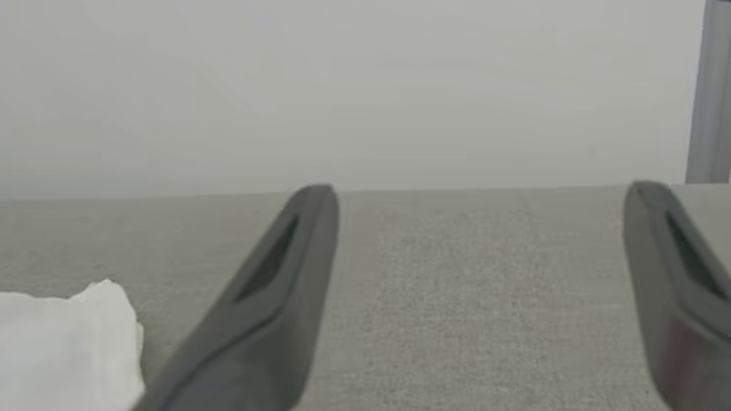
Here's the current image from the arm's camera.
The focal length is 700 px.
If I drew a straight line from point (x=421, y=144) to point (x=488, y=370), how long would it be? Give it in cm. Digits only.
37.1

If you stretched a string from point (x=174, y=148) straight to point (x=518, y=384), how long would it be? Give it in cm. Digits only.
47.0

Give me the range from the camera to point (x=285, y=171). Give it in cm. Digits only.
69.0

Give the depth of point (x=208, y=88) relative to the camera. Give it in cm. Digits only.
66.1

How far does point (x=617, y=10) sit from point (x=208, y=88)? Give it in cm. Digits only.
37.8

